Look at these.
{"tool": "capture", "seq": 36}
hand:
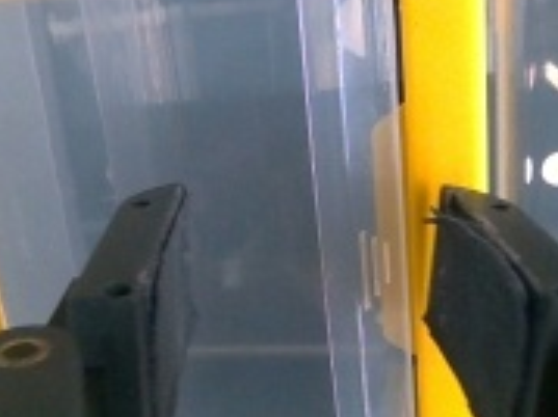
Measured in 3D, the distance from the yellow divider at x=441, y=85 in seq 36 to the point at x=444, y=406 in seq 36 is 2 in.
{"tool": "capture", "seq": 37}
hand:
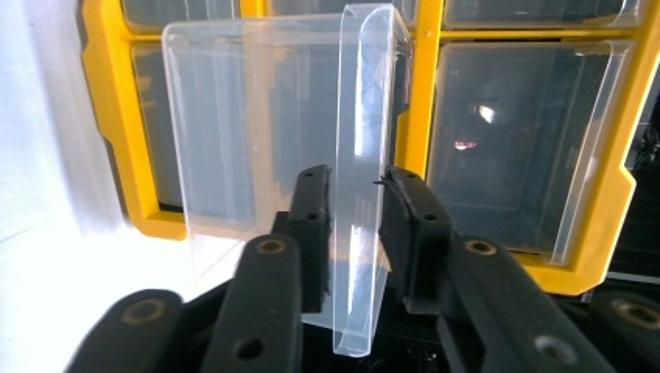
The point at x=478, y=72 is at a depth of 7 in.
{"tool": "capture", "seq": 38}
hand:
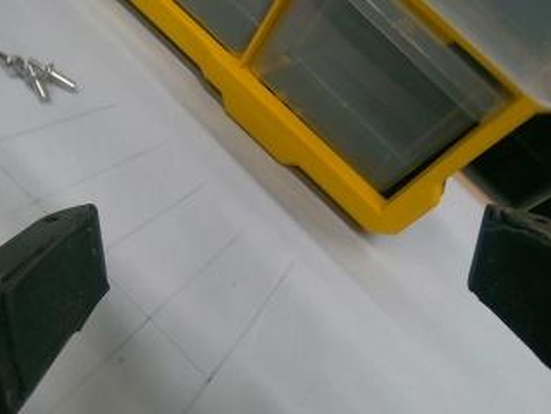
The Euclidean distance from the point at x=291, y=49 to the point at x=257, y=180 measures 3 in.
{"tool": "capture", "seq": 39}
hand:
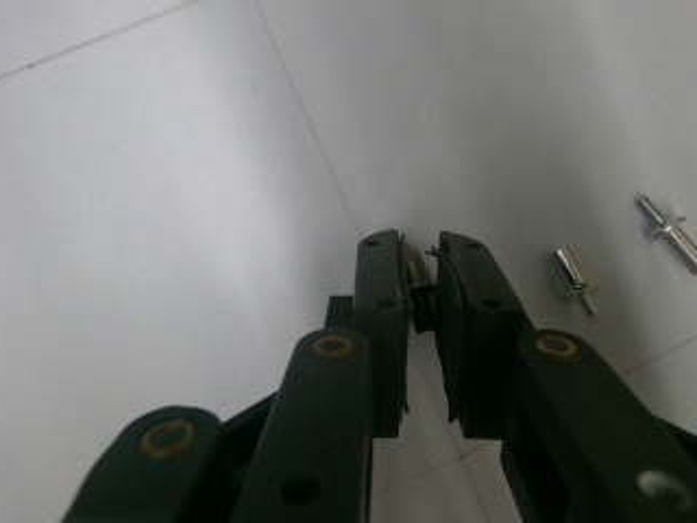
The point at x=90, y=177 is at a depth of 4 in.
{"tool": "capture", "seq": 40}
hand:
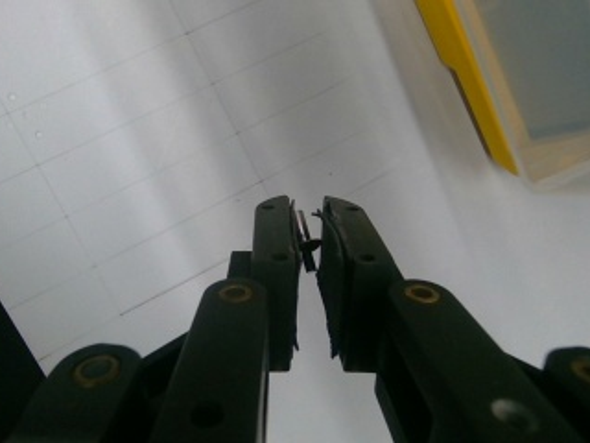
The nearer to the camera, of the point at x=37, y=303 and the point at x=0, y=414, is the point at x=37, y=303.
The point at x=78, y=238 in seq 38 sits 3 in from the camera.
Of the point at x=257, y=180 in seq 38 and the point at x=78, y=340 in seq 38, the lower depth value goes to the point at x=78, y=340 in seq 38.
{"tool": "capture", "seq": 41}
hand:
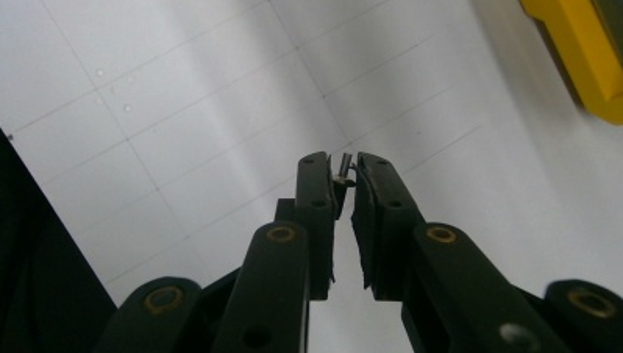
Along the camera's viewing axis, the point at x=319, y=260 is 3 in out.
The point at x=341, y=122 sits 7 in from the camera.
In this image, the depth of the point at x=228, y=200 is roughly 7 in.
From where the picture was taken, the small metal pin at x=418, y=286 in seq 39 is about 4 in away.
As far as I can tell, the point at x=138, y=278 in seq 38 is 5 in from the camera.
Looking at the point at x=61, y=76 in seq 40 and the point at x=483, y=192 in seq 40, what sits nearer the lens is the point at x=61, y=76 in seq 40.
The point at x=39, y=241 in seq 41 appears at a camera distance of 10 in.
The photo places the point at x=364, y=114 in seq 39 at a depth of 4 in.
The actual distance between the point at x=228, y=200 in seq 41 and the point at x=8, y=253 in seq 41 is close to 8 in.
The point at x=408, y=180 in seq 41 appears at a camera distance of 8 in.
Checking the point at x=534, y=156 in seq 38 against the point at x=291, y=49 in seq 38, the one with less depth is the point at x=291, y=49 in seq 38.
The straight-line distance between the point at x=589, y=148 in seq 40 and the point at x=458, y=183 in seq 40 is 3 in.
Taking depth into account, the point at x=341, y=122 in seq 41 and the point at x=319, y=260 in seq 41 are 5 in apart.
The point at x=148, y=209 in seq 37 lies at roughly 10 in from the camera.
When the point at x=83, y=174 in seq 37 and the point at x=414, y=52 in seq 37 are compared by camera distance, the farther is the point at x=83, y=174 in seq 37.
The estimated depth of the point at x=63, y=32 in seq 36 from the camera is 5 in.
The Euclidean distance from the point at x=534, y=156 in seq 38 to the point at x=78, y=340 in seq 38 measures 61 in.
